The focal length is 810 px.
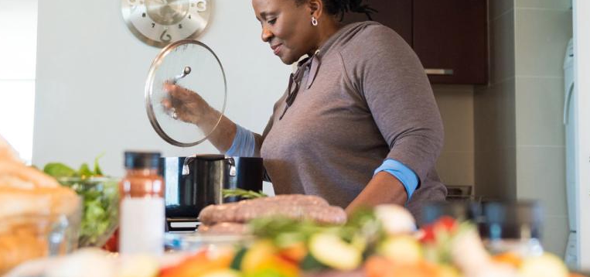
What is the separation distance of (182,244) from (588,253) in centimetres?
217

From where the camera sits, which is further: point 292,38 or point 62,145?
point 62,145

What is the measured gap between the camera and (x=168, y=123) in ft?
5.07

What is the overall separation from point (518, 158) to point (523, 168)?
52 millimetres

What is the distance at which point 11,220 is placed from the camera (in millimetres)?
686

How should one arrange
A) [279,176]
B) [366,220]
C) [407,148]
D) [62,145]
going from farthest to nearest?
[62,145] → [279,176] → [407,148] → [366,220]

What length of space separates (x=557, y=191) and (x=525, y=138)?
0.29m

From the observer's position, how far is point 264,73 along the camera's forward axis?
3.04 metres

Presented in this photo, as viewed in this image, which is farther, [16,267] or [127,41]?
[127,41]

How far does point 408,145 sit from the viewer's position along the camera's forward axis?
1.40 metres

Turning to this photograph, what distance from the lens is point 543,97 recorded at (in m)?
3.65

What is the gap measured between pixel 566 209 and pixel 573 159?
0.87 feet

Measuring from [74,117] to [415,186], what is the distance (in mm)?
1893

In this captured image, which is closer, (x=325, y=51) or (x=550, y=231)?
(x=325, y=51)

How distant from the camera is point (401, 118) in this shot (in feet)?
4.76

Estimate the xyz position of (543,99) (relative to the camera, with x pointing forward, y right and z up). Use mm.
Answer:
(3651, 1123, 177)

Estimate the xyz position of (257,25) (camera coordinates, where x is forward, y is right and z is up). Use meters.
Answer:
(3.05, -0.14, 0.43)

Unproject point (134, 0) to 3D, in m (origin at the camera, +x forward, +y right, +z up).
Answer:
(3.02, -0.60, 0.51)

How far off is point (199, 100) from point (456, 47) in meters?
2.49

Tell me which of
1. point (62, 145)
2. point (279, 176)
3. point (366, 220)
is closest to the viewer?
point (366, 220)

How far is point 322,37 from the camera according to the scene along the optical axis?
1790 mm

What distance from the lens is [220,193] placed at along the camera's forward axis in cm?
160

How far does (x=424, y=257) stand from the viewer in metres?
0.47
